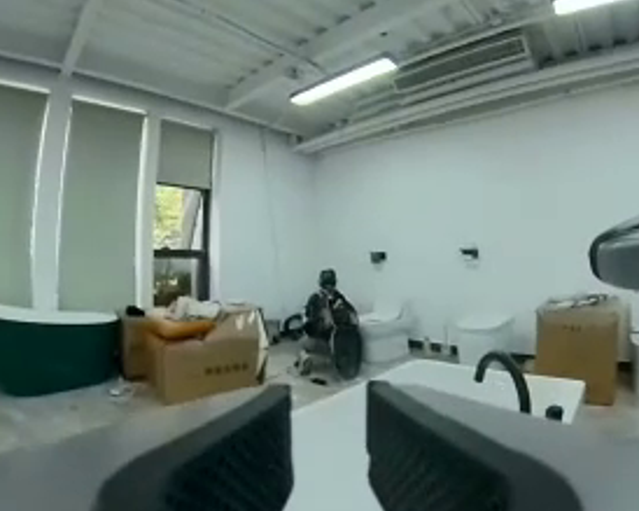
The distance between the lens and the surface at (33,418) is 6ft.
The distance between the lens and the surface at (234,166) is 13ft.
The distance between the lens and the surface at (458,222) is 11ft.
